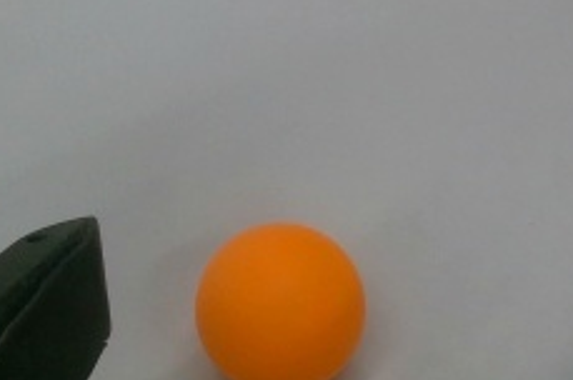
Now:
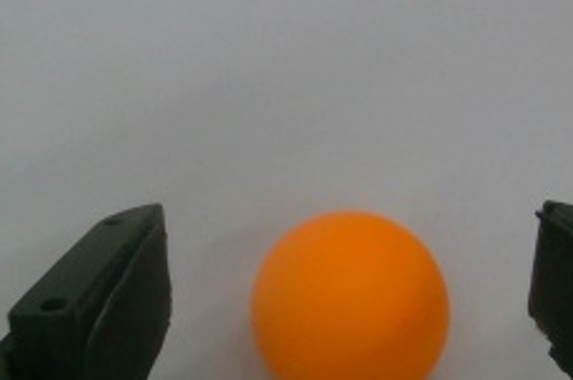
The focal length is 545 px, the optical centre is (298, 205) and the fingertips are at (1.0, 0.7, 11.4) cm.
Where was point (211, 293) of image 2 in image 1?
[162, 300]
